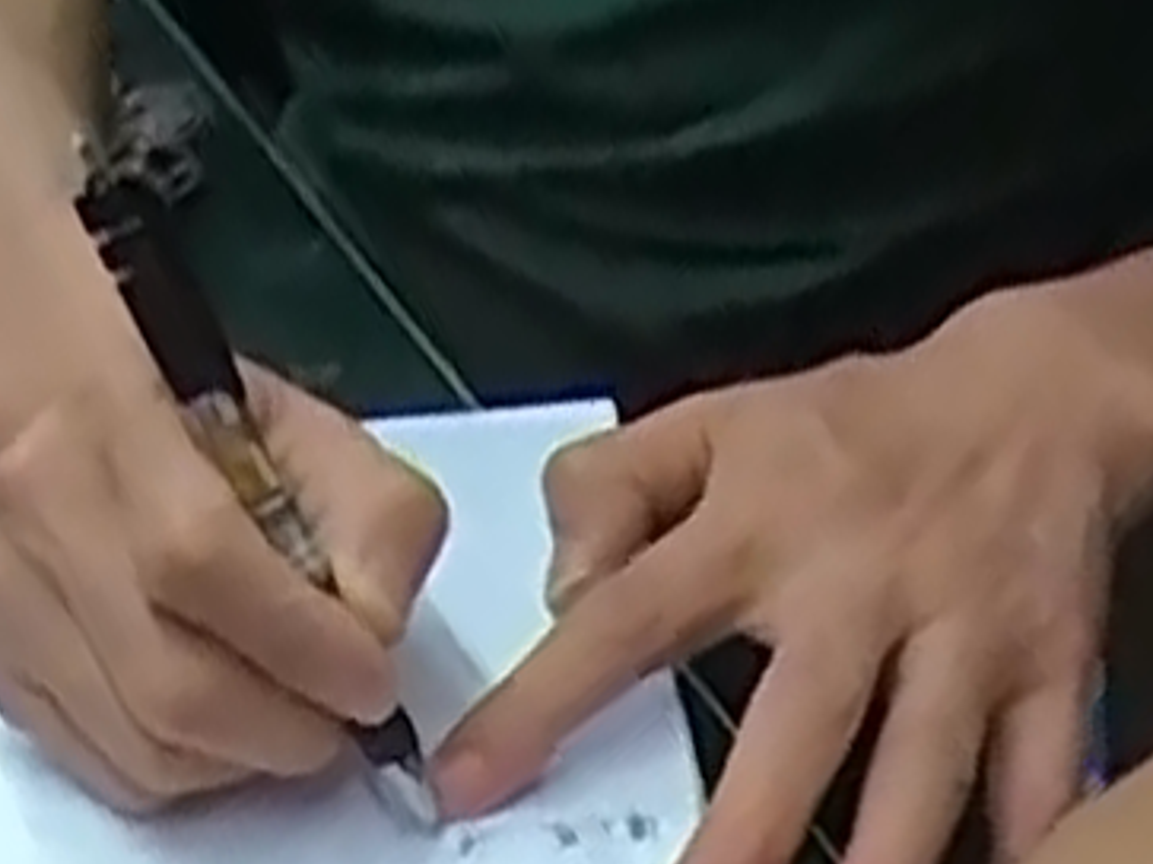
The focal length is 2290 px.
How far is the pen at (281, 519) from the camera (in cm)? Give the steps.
Opposite edges: (95, 161), (432, 830)
Physical span across the line of sight ≈ 14.0 cm
Span in the image = √((432 - 95)² + (830 - 161)²) = 749 px
Depth = focal length · physical span / span in the image = 2290 · 14.0 / 749 = 42.8 cm
